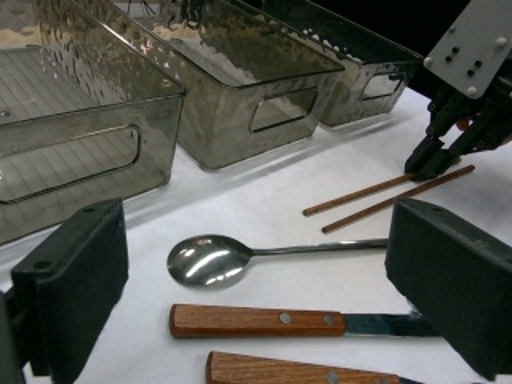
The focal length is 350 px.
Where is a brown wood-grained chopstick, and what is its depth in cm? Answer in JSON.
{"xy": [466, 170], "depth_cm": 39.0}
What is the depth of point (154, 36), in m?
0.274
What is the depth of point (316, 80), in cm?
30.0
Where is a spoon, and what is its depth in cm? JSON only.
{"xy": [208, 260], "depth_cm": 21.7}
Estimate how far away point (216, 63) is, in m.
0.454
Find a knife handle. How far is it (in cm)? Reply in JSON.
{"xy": [196, 320], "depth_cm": 17.7}
